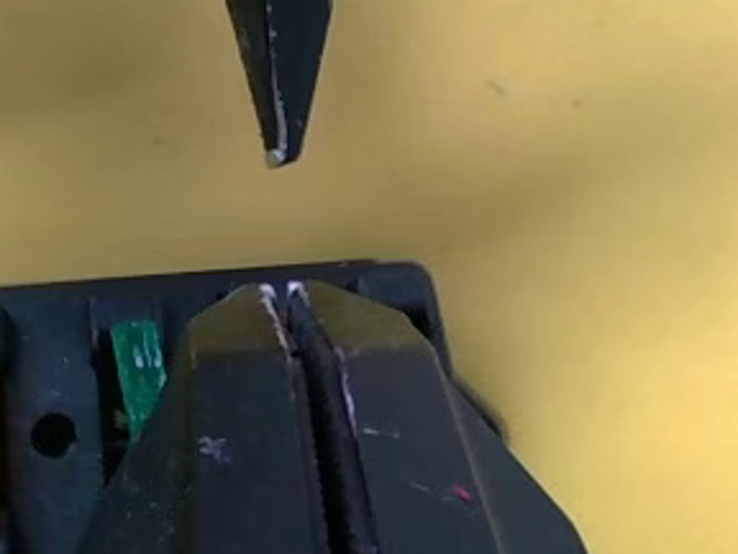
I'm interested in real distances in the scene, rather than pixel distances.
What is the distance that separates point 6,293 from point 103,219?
0.030 metres

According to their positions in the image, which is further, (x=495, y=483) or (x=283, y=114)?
(x=283, y=114)

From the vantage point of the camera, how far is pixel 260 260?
0.140 metres

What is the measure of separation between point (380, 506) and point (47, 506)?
0.052m

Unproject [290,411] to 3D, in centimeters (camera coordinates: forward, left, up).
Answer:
(7.1, 0.6, -0.9)

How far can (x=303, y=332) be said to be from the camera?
0.090 metres

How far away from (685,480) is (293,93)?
0.071m

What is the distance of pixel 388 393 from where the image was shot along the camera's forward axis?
75mm

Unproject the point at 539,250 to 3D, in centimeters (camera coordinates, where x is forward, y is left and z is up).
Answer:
(14.9, -2.4, 0.4)

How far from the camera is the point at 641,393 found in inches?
5.63

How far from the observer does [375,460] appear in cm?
6.8

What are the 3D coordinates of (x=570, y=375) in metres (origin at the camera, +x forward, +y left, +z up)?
(0.142, -0.026, -0.013)

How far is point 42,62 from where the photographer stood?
0.483 ft

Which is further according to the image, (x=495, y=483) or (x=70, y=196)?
(x=70, y=196)

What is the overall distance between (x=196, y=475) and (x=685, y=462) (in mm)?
92

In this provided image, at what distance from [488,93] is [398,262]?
0.132 feet

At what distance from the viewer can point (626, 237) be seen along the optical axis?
0.152 meters

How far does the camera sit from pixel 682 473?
0.139 meters

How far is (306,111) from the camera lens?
0.406 feet
